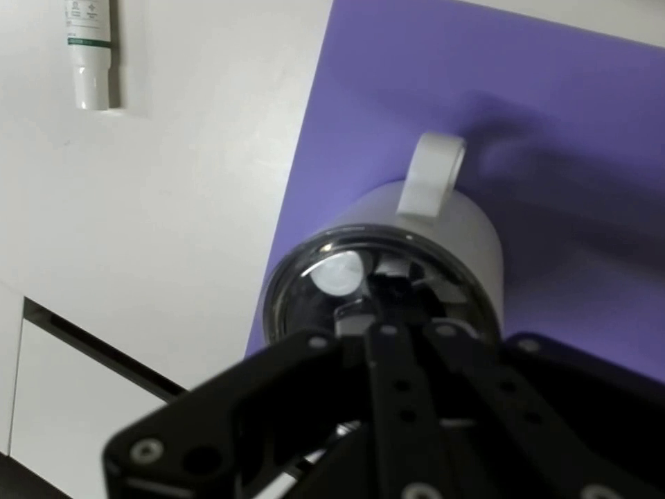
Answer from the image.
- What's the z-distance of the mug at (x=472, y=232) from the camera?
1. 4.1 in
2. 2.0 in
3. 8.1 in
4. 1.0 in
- 3. 8.1 in
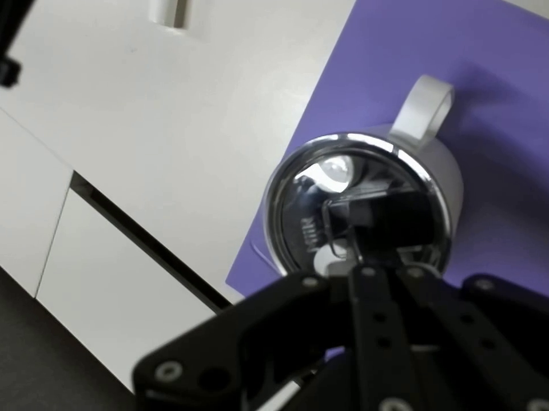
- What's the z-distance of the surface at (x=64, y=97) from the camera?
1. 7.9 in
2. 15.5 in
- 2. 15.5 in
